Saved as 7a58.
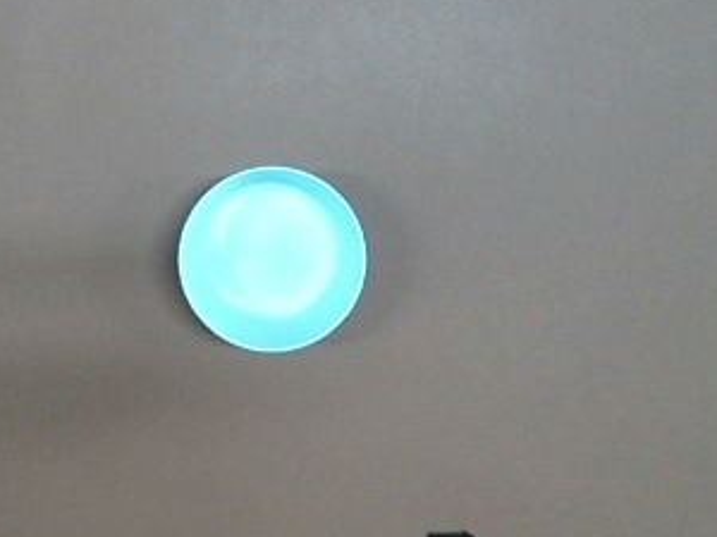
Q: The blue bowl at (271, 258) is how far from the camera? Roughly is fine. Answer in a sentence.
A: Its depth is about 63 centimetres.
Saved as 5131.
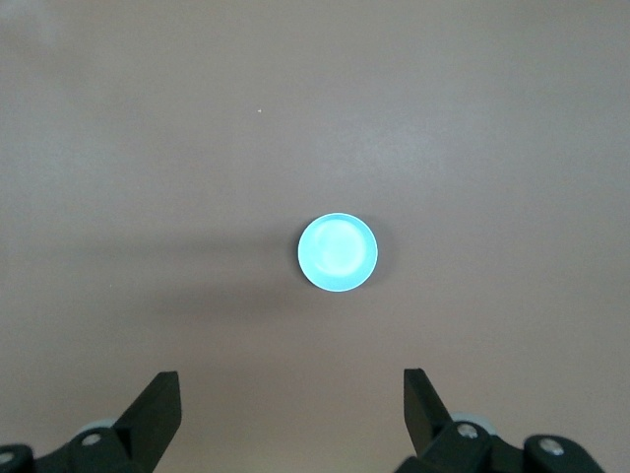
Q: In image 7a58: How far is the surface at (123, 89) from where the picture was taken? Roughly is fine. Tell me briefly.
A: Around 60 centimetres.
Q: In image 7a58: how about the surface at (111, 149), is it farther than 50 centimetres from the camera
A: Yes
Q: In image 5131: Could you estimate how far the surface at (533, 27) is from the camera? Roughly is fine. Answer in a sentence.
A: It's about 56 centimetres away.
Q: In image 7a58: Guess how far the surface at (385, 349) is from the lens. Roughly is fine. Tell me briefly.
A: About 65 centimetres.
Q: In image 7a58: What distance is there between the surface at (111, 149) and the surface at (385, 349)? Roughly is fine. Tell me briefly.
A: Roughly 23 centimetres.
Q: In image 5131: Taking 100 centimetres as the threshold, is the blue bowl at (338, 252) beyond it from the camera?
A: No
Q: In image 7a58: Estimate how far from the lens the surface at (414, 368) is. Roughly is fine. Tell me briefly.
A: Estimated at 66 centimetres.
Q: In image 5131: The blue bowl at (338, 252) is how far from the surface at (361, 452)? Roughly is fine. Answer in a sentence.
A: The distance is about 36 centimetres.
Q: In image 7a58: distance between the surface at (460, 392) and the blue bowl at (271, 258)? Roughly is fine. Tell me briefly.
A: Around 16 centimetres.
